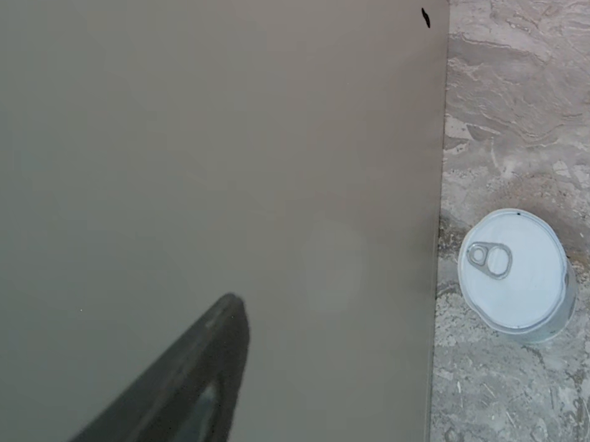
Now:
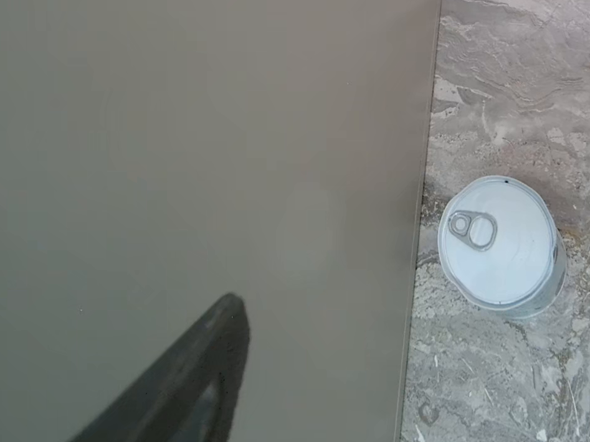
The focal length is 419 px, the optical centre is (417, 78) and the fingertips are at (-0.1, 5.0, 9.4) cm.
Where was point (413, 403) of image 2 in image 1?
[439, 429]
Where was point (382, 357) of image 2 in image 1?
[405, 384]
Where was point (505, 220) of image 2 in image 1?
[519, 249]
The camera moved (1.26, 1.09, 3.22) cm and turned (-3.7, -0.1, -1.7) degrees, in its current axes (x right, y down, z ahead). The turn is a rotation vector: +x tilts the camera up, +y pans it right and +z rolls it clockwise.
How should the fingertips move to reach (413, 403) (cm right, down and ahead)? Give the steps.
Same point in image 1: (439, 429)
Lens distortion: small, but non-square pixels can throw off triangulation
Estimated depth ≈ 28.9 cm
Right of the camera ≈ -0.2 cm
Down from the camera ≈ 21.1 cm
Offset = (right, down, depth) - fingertips = (-0.2, 21.1, 28.9) - (-0.1, 5.0, 9.4) = (-0.1, 16.1, 19.5) cm
Between the fingers? no
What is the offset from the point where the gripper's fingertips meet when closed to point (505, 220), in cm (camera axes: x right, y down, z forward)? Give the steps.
Same point in image 1: (519, 249)
Lens distortion: small
With the camera's turn undone = (519, 249) rotated by (3.7, 0.1, 1.7) degrees = (513, 221)
Disparity in x = 513 - 505 = 8 px, too small to triangulate
Estimated depth ≈ 26.6 cm
Right of the camera ≈ 5.7 cm
Down from the camera ≈ 8.5 cm
Offset = (right, down, depth) - fingertips = (5.7, 8.5, 26.6) - (-0.1, 5.0, 9.4) = (5.8, 3.5, 17.2) cm
Between the fingers? no
